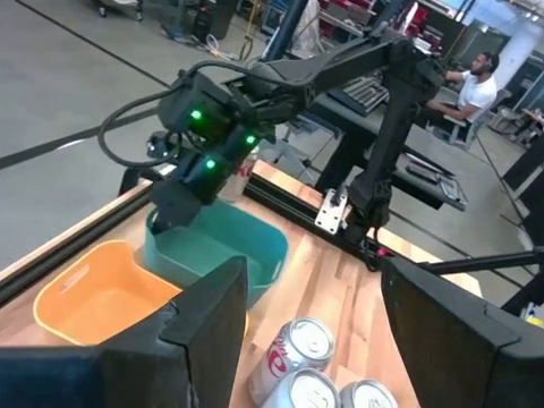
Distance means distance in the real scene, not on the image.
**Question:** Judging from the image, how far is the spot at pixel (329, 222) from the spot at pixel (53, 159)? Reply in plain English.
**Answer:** Estimated: 174 cm.

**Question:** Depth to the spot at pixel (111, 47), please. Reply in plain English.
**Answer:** About 344 cm.

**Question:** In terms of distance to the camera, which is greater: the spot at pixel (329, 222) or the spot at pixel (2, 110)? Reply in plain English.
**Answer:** The more distant is the spot at pixel (2, 110).

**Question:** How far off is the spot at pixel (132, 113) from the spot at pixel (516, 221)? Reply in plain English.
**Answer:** Straight line: 406 cm.

